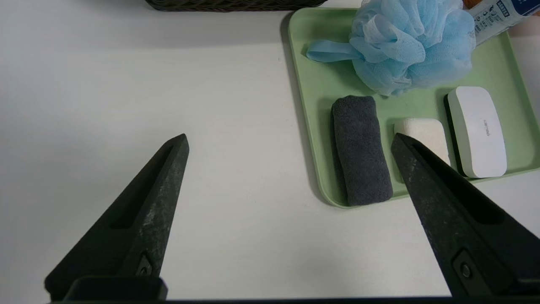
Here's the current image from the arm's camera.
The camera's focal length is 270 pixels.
Along its longest axis, the grey towel measures one hundred twenty-five millimetres.
Tip to tip, the white oblong case measures about one hundred thirty millimetres.
Measured across, the white oblong case comes to sixty-four millimetres.
From where the picture was taken, the blue pouf is about two hundred eighty millimetres away.
The camera sees the white soap bar at a depth of three hundred forty-seven millimetres.
The grey towel is approximately forty-nine millimetres in width.
The range from the camera to the grey towel is three hundred three millimetres.
